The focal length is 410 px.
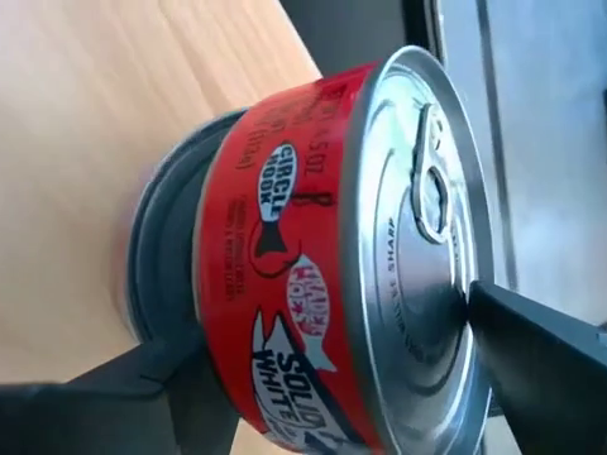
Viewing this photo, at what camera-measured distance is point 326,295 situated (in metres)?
0.066

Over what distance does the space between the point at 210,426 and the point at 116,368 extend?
0.022 meters

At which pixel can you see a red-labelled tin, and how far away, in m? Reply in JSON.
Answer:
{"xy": [323, 252], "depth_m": 0.067}

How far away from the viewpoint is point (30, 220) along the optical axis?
13.8 cm

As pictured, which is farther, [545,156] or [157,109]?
[545,156]

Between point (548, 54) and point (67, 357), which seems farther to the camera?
point (548, 54)

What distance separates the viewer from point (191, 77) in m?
0.166

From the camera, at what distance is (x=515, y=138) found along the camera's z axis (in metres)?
1.969

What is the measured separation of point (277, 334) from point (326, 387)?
0.012m

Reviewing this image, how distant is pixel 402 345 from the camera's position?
7.9 centimetres

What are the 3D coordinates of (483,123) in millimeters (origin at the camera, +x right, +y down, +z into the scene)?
(839, -486, 1853)

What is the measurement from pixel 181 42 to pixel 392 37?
0.305m

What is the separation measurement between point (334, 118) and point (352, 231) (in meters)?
0.023

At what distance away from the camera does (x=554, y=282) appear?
6.953 feet

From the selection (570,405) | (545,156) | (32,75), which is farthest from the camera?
(545,156)

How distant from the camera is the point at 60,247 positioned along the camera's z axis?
0.141m

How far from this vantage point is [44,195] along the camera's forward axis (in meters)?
0.140

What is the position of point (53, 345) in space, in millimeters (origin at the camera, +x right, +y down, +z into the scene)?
(-82, 39, 140)
